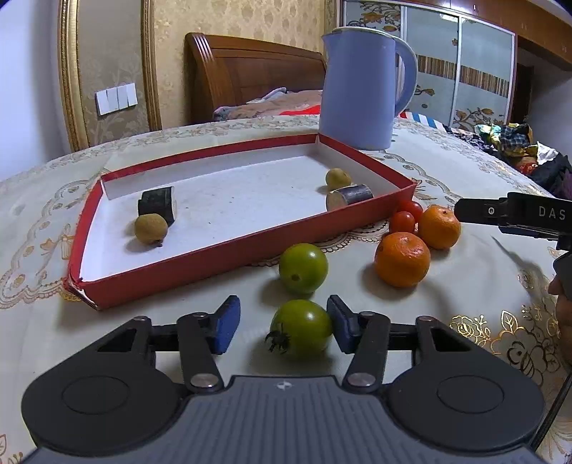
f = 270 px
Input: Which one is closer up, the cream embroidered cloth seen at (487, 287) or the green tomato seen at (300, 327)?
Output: The green tomato
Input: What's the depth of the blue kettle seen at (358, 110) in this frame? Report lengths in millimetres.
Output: 427 millimetres
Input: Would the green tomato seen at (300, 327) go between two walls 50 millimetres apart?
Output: Yes
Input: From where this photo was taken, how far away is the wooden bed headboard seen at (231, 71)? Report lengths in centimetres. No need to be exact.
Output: 119 centimetres
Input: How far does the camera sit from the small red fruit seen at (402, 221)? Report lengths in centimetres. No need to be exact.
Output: 22 centimetres
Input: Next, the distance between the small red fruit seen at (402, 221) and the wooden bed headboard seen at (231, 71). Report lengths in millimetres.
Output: 1338 millimetres
